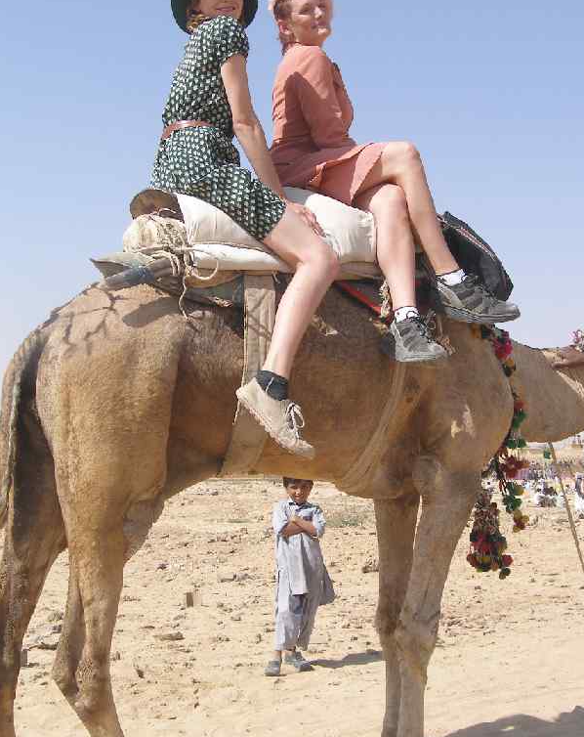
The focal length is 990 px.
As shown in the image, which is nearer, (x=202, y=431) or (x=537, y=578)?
(x=202, y=431)

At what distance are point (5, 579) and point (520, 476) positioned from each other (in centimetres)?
343

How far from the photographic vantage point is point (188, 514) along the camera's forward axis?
24.1 m

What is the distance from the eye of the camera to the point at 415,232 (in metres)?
5.34

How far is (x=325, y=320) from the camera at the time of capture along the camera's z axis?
16.5 ft

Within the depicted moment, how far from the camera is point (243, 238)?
4.88m

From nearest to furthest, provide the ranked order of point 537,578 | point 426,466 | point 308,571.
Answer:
1. point 426,466
2. point 308,571
3. point 537,578

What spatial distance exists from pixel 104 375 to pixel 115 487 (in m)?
0.51

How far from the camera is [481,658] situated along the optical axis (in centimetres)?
865

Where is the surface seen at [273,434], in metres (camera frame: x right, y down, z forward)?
(-0.08, 0.30, 4.48)

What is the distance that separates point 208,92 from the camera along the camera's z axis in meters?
5.02

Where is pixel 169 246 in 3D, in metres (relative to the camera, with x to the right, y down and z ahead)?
(-0.59, -0.58, 4.80)

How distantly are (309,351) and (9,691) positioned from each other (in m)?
2.25

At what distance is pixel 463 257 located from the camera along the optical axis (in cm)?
555

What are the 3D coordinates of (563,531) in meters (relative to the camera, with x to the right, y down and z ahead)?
(5.07, 3.04, 18.28)

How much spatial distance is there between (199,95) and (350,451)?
6.44 feet

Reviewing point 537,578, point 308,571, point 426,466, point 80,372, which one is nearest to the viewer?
point 80,372

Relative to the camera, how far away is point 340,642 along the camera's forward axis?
32.9 feet

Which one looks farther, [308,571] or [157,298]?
[308,571]

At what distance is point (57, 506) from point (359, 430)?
1.61m

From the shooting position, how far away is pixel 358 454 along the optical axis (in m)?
5.22

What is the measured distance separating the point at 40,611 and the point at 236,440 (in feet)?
25.1
